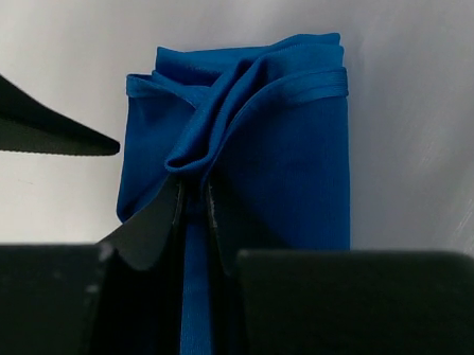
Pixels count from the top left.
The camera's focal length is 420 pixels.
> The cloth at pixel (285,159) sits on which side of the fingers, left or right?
Right.
